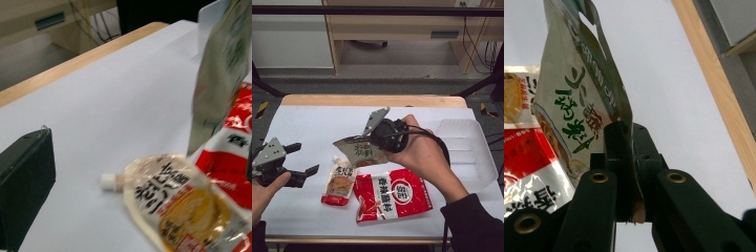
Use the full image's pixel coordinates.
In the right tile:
<question>Report the depth value at the spot at [616, 52].</question>
<answer>about 37.2 centimetres</answer>
<question>how much deeper in the frame is the spot at [747, 68] than the spot at [669, 230]</question>
<answer>about 151.8 centimetres</answer>
<question>At what distance from the camera does the spot at [694, 129] appear?</question>
<answer>about 40.2 centimetres</answer>
<question>How far away does the spot at [571, 34] sit from the point where this was shot?</question>
<answer>about 10.3 centimetres</answer>
<question>which of the spot at [725, 230] and the spot at [721, 179] does the camera see from farther away</question>
<answer>the spot at [721, 179]</answer>
